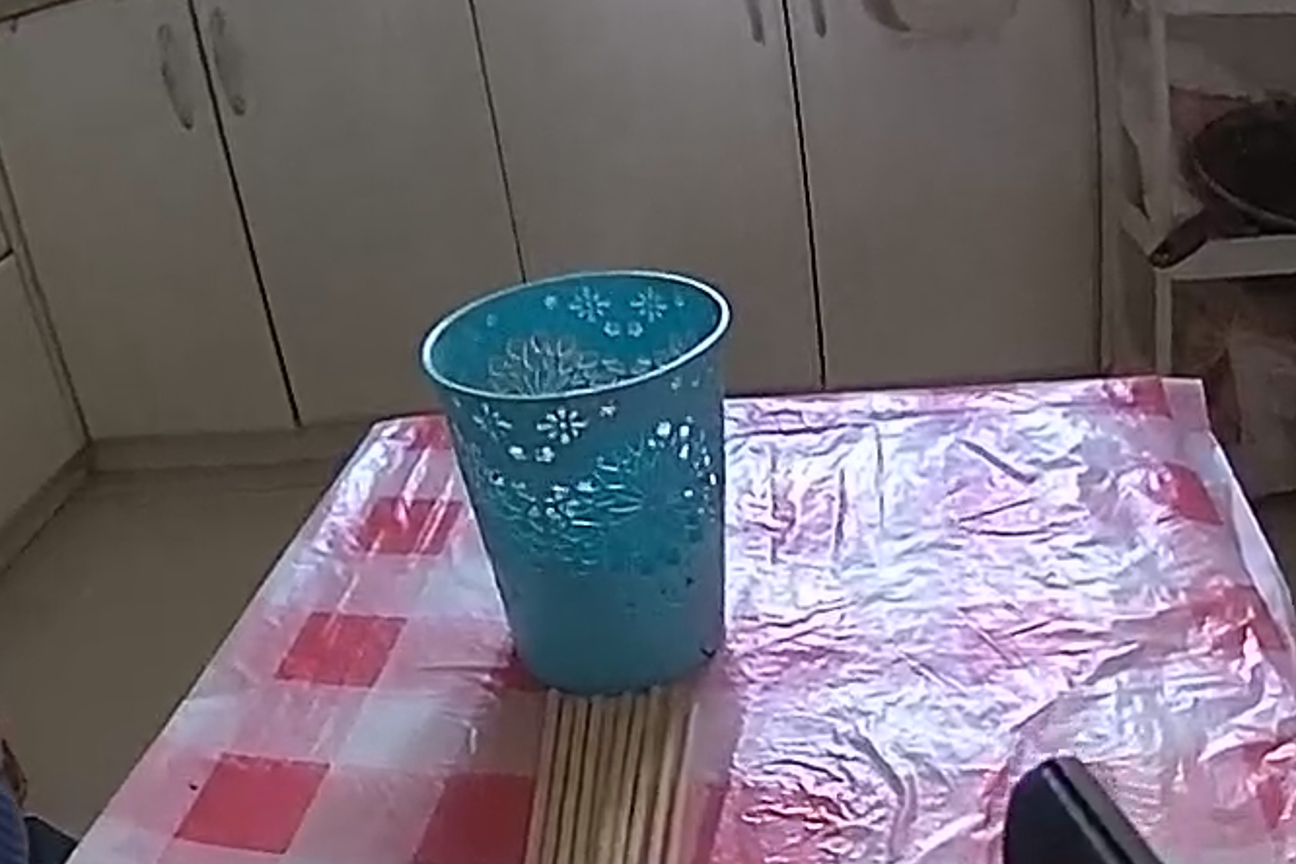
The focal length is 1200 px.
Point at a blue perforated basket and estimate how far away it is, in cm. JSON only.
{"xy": [573, 506], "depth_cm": 47.9}
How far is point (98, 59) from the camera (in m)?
1.511
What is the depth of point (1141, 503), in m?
0.574
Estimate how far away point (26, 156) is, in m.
1.602
